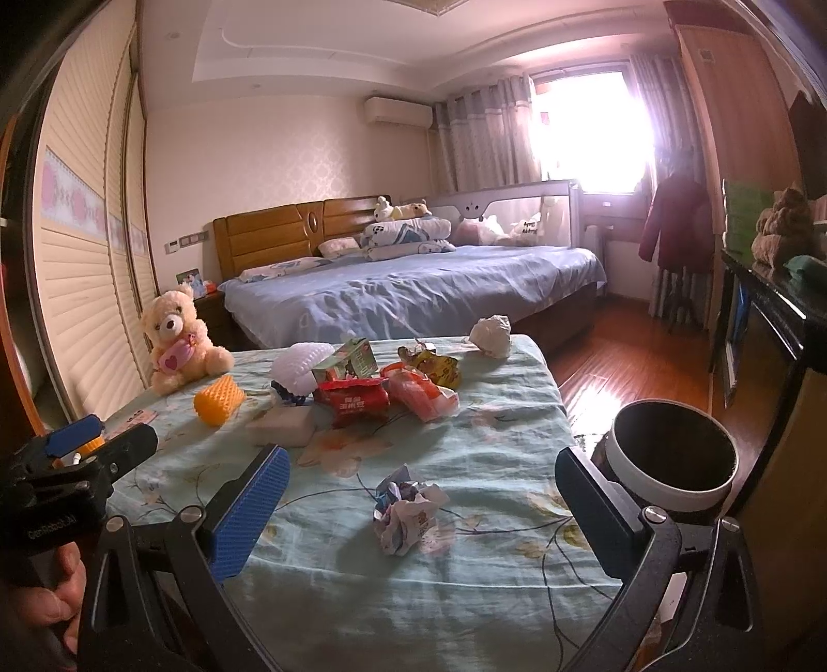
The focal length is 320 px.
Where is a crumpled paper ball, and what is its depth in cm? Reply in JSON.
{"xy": [409, 509], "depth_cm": 19.0}
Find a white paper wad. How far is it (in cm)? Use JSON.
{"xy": [491, 336], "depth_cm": 47.9}
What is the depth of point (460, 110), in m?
2.751
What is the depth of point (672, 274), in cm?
175.2
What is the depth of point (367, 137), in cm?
276.0
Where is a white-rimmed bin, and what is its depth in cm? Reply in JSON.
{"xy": [672, 460], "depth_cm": 35.4}
